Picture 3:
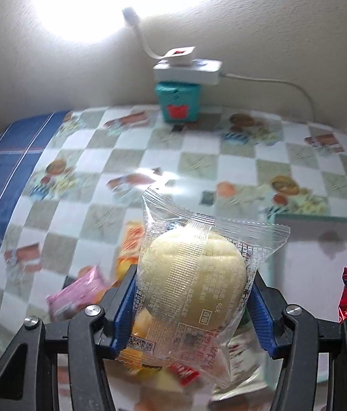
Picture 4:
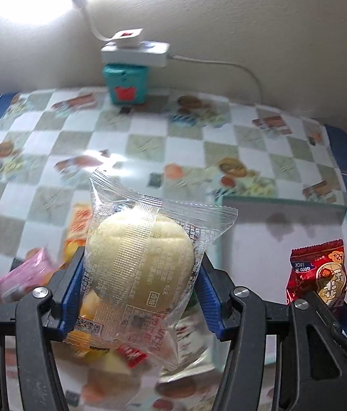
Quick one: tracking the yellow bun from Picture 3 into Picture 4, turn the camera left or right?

left

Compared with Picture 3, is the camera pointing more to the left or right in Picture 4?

right

